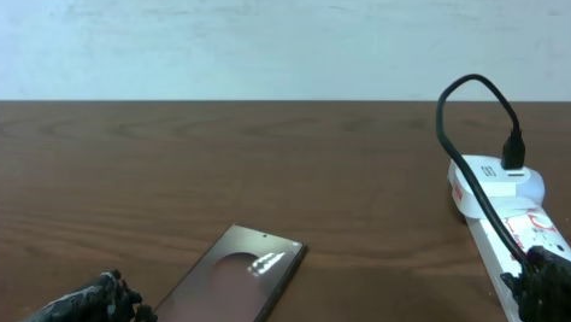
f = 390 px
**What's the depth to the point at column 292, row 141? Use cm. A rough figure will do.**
~51 centimetres.

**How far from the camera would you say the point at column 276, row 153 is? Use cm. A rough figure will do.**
~48 centimetres.

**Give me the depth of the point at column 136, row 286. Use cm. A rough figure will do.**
~32 centimetres.

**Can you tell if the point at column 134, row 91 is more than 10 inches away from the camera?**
Yep.

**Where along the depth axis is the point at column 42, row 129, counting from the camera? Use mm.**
~584 millimetres.

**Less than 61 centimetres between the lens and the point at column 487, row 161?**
Yep.

